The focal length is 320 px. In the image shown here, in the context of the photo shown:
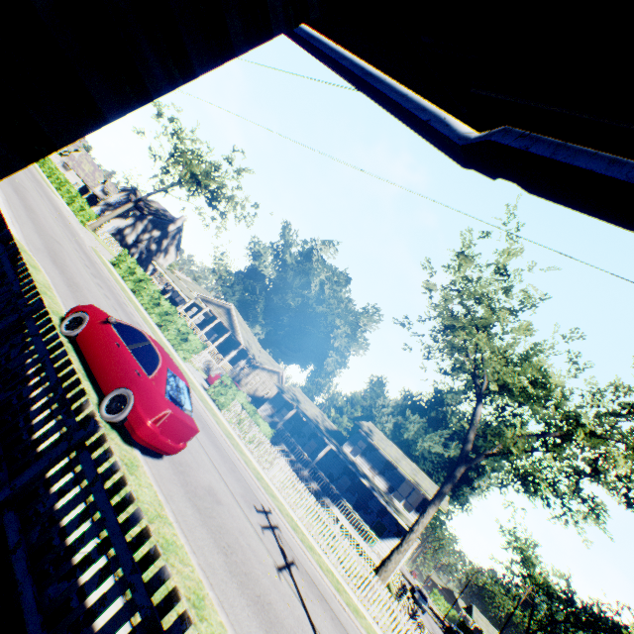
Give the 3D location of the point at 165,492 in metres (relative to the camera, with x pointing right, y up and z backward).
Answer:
(-3.23, -3.76, -6.79)

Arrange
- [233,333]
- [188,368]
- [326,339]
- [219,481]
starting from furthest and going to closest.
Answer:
1. [326,339]
2. [233,333]
3. [188,368]
4. [219,481]

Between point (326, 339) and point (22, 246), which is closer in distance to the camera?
point (22, 246)

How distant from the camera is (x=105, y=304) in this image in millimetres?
15211

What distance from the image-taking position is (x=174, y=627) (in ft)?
8.29

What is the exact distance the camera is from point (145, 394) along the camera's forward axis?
6766 millimetres

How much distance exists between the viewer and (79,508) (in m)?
4.24

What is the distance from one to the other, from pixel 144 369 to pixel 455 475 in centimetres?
1732

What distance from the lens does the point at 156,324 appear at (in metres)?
25.2

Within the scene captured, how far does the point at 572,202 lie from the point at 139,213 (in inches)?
2372

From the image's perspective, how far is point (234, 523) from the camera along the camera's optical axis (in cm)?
869

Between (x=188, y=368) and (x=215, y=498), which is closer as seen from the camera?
(x=215, y=498)

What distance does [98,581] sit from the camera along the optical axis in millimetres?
2773

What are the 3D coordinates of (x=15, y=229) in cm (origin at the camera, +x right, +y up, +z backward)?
(-1114, 324, -1170)

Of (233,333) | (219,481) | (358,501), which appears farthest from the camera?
(233,333)

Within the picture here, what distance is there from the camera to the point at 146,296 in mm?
26406

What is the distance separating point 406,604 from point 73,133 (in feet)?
95.2

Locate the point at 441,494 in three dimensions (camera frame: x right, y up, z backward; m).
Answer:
(6.72, -9.61, -17.14)

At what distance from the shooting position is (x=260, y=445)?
18.5 meters

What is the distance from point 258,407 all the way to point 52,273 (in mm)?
32218

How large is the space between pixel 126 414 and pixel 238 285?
231 ft

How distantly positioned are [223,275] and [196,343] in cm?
5785

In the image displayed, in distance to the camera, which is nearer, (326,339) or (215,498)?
(215,498)
